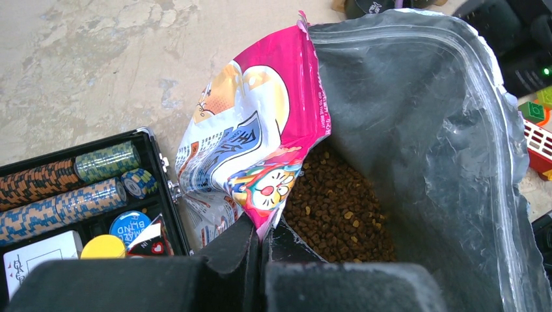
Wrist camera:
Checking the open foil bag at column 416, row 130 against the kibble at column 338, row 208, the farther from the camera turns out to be the kibble.
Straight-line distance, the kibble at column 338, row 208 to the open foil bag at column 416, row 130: 14.4 centimeters.
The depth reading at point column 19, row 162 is 34.6 centimeters.
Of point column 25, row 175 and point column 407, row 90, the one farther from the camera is point column 25, row 175.
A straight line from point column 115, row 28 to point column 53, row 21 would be 9.6 centimeters long.
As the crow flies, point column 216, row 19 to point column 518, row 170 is 51.1 centimeters.
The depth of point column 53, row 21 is 45.7 centimeters.
